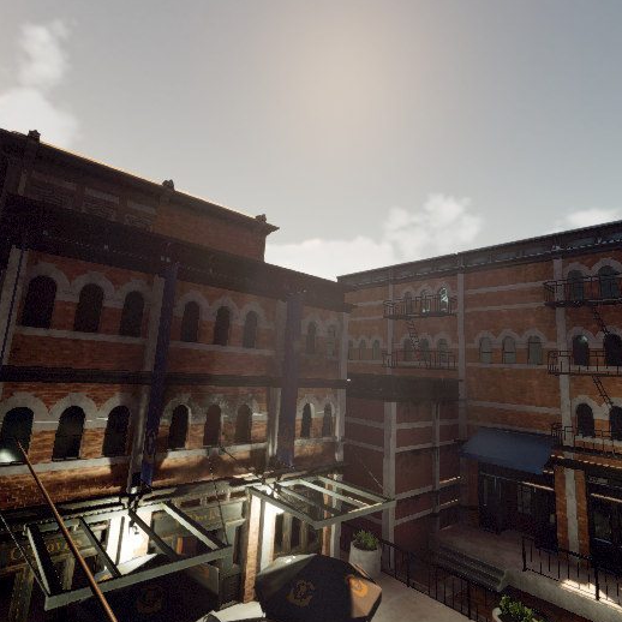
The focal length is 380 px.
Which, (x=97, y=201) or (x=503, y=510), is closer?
(x=97, y=201)

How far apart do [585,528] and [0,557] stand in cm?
1706

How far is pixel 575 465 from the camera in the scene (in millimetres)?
14055

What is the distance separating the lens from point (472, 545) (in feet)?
48.2

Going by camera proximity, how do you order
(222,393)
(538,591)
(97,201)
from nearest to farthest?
(222,393) → (538,591) → (97,201)

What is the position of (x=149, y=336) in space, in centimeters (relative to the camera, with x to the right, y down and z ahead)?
(-407, 64, 962)

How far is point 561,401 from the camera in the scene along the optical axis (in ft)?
48.0

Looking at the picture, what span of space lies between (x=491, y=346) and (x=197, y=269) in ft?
42.5

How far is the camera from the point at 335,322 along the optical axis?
14.3m

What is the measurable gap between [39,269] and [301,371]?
26.1 ft

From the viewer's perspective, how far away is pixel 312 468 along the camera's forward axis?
42.2 ft

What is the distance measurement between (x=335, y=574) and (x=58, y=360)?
24.8 feet

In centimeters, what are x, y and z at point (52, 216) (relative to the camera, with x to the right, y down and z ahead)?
(-584, -213, 852)

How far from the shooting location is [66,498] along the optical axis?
27.4 feet

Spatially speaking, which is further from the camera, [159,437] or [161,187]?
[161,187]

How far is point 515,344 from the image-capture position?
16183 millimetres

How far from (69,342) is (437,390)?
44.7 feet

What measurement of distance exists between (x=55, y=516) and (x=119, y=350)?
7260 mm

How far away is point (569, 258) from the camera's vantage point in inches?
597

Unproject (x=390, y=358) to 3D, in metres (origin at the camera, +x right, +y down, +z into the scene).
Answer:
(4.23, 2.51, 20.60)

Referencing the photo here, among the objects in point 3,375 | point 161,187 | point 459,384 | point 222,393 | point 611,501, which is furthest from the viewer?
point 459,384

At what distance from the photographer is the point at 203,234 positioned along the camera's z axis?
18.4 metres

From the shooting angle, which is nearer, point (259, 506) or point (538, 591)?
point (259, 506)
